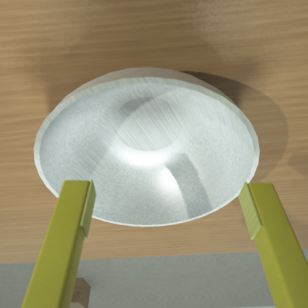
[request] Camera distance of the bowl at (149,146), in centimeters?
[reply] About 20.7 cm from the camera.
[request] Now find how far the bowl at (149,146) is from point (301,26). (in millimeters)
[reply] 131 mm
